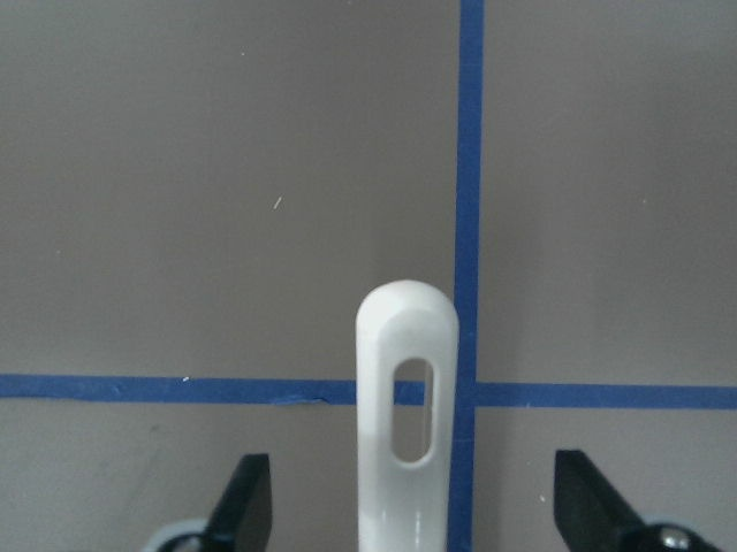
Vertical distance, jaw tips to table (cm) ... 5.2
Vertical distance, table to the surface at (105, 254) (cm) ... 0.0
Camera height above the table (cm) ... 21.1
